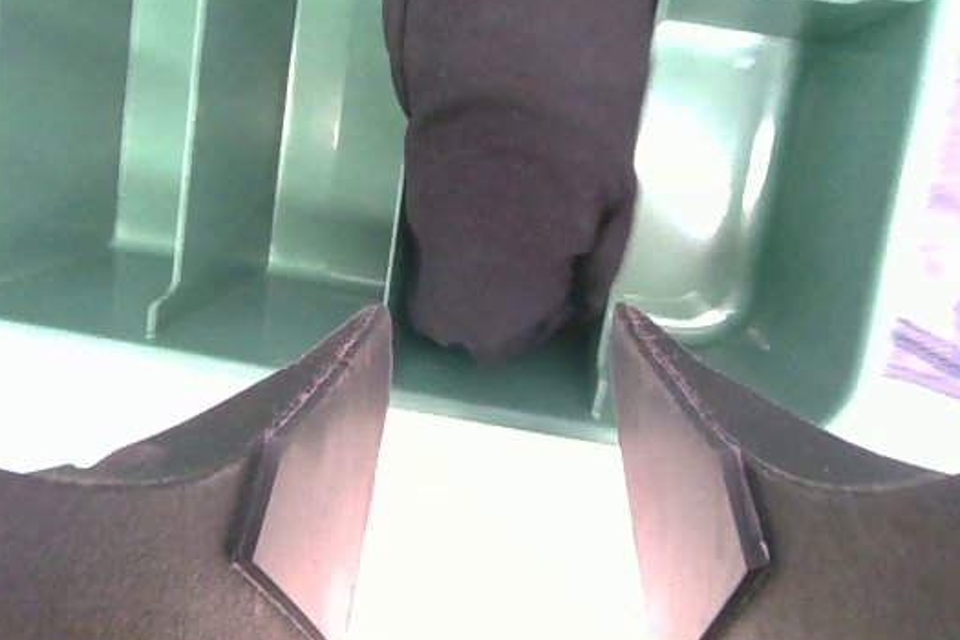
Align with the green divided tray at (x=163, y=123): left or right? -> left
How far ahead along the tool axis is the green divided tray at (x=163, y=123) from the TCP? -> 11.8 centimetres
